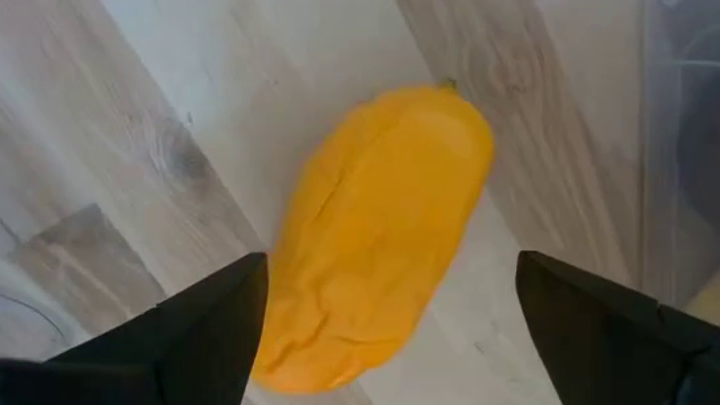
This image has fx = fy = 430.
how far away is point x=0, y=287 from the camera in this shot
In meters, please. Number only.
0.165
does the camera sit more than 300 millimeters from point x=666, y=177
No
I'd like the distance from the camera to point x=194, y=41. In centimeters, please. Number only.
15.1
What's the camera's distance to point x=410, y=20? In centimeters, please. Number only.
15.8
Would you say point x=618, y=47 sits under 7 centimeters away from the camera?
No
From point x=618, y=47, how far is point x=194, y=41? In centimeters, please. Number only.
16.4
